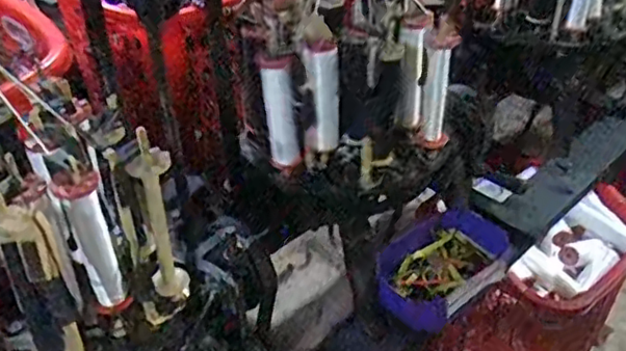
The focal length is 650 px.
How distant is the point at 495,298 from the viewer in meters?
1.291

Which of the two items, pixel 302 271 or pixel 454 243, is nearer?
pixel 454 243

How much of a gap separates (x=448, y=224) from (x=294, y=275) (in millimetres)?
907

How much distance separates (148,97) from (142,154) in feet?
0.339

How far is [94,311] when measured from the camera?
2.079ft

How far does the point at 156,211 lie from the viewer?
61.6 centimetres

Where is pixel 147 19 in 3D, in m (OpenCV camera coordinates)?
(-0.160, -0.151, 0.630)

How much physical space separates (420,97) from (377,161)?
11.4cm

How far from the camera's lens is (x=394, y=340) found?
149.5 centimetres

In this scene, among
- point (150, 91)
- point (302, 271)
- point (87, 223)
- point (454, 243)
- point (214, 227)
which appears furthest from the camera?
point (302, 271)

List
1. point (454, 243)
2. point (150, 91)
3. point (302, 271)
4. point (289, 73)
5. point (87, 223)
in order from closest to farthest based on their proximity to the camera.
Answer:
point (87, 223)
point (150, 91)
point (289, 73)
point (454, 243)
point (302, 271)

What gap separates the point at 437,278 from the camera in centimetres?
92.4

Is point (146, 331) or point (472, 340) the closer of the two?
point (146, 331)

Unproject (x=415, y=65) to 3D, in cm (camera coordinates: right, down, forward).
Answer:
(13.1, -14.1, 83.6)

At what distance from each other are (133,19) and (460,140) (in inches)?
21.89

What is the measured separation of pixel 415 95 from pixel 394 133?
57 millimetres

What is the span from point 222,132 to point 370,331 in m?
0.788

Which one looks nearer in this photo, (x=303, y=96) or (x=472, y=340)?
(x=303, y=96)

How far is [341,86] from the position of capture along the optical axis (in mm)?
818

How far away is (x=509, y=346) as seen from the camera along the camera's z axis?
4.331ft

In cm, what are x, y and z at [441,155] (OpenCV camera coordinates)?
(17.2, -2.7, 87.5)

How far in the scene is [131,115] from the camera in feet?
2.210

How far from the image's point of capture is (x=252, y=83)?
2.795 feet
